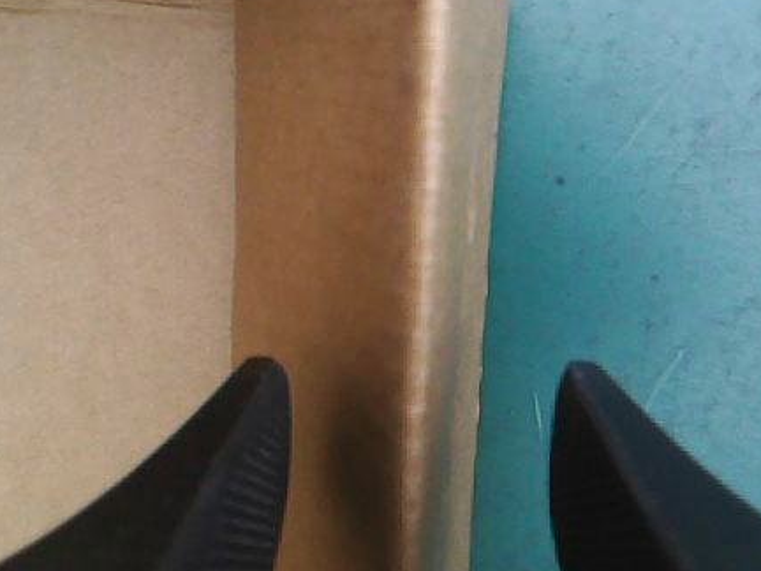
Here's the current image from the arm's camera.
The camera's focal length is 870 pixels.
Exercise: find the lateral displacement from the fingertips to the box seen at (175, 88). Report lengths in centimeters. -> 6 centimeters to the left.
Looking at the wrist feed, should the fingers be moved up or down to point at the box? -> Up.
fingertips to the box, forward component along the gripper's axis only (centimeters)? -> 10 centimeters.
